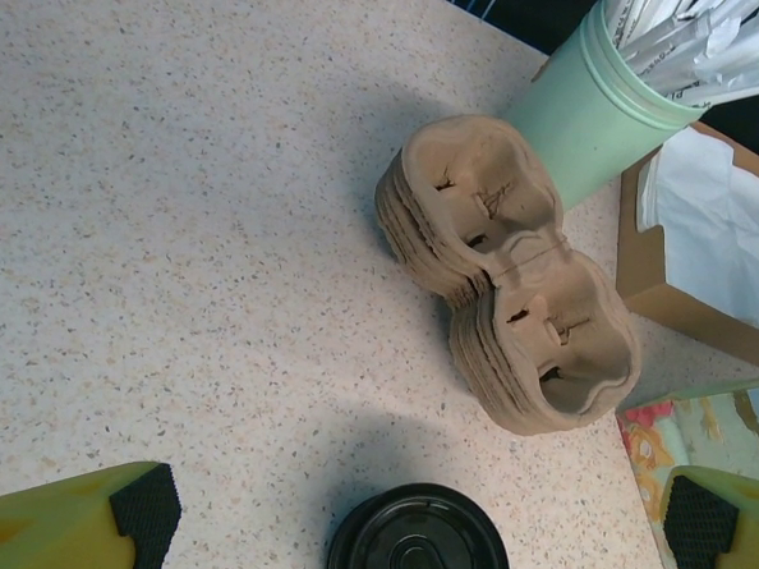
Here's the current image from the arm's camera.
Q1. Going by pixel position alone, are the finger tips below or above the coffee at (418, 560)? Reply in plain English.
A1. In the frame, the finger tips are above the coffee at (418, 560).

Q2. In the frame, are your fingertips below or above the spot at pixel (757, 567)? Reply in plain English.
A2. In the frame, the fingertips are above the spot at pixel (757, 567).

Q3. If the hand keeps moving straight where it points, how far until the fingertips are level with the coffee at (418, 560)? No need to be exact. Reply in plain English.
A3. Depth-wise, along the approach, the coffee at (418, 560) lies in front of the fingers by 11 centimeters.

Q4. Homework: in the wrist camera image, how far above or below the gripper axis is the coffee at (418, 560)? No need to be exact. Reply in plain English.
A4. The tool-frame vertical offset from the gripper line to the coffee at (418, 560) comes out to 18 centimeters down.

